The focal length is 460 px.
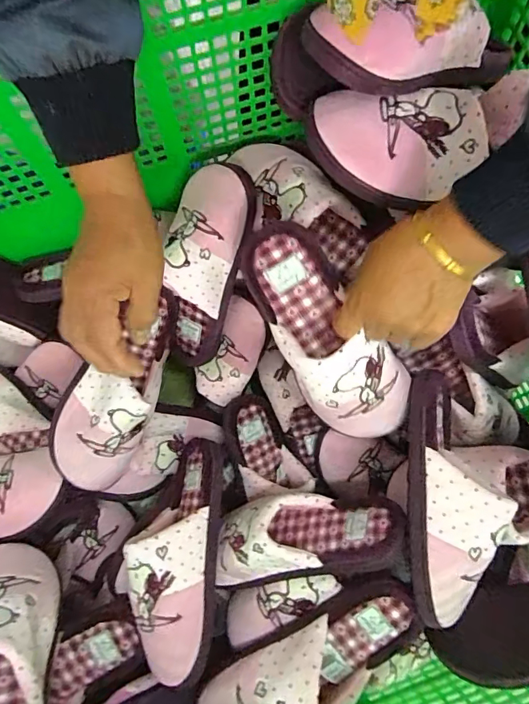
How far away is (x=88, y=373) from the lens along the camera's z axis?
50.9 cm

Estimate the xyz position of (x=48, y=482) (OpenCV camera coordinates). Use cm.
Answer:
(-24.8, 15.0, 52.4)

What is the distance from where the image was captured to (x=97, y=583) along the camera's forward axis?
604 millimetres

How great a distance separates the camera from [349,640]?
45.2cm

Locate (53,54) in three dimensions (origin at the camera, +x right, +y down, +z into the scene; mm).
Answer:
(-131, -185, 284)

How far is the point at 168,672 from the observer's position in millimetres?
442

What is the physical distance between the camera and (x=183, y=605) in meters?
0.45

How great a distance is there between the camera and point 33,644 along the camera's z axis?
427 millimetres

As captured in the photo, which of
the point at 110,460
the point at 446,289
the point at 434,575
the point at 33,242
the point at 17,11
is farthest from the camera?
the point at 33,242

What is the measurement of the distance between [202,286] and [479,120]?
0.30 metres

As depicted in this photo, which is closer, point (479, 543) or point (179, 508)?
point (479, 543)

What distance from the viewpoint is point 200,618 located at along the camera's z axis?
1.491 feet

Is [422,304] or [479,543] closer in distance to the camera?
[422,304]

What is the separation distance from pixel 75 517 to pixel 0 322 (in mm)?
267

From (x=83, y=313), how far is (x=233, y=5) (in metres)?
0.30

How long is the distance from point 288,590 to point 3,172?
534mm

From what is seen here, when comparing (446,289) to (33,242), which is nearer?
(446,289)

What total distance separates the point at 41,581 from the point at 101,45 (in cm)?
49.4

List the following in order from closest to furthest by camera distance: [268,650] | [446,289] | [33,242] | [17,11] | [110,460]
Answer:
1. [17,11]
2. [446,289]
3. [268,650]
4. [110,460]
5. [33,242]

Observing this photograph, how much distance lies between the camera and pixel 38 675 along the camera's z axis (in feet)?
1.39

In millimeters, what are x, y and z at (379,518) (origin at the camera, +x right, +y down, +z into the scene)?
(114, 166, 455)

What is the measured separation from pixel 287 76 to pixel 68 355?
42.9 centimetres

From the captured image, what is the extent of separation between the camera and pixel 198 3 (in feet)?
1.28
